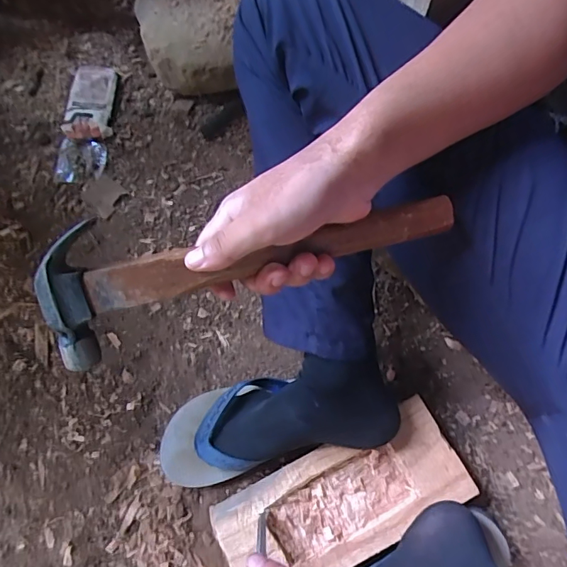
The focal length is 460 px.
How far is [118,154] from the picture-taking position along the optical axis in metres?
0.682

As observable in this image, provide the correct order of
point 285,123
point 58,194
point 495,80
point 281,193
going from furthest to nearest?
point 58,194, point 285,123, point 495,80, point 281,193

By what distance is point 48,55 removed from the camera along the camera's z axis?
0.742m

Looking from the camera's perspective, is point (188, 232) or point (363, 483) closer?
point (363, 483)

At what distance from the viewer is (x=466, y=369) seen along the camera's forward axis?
1.805 ft

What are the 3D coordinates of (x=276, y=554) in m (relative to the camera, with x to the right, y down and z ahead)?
(-0.007, 0.280, 0.471)

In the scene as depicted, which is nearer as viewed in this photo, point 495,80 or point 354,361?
point 495,80

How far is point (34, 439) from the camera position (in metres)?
0.570

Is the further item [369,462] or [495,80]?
[369,462]

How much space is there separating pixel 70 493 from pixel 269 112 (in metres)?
0.493

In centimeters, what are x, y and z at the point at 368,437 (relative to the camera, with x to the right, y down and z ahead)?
(8.7, 15.6, 46.3)

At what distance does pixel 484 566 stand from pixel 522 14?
16.78 inches

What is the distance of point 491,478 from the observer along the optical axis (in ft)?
1.699

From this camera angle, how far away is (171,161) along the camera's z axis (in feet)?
2.216

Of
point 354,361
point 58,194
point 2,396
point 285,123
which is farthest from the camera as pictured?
point 58,194

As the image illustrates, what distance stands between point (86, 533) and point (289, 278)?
438 millimetres

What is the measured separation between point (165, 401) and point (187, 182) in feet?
1.006

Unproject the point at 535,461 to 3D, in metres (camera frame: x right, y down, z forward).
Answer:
(0.278, 0.196, 0.503)

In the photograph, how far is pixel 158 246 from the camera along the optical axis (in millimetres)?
635

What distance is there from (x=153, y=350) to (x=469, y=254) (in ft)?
1.411

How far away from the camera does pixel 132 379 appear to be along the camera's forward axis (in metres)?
0.598

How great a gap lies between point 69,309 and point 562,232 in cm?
33.8

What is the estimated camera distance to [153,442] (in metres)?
0.563
